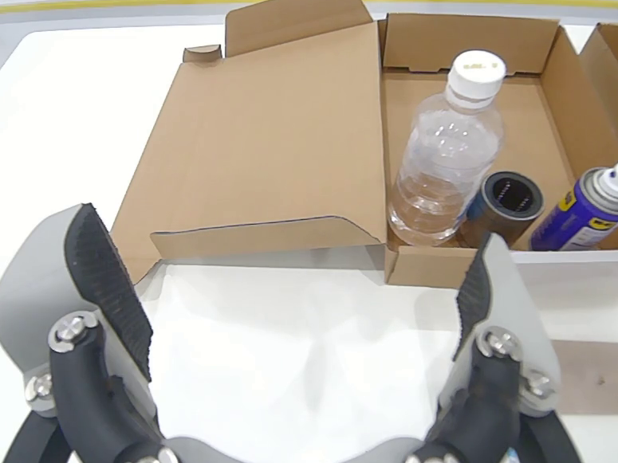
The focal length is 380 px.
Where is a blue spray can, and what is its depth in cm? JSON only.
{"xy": [587, 211], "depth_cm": 28.3}
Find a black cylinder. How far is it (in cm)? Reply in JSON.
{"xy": [510, 198], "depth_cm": 32.2}
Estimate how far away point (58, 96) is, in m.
0.51
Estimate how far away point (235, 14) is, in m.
0.48
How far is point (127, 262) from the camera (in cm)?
35.2
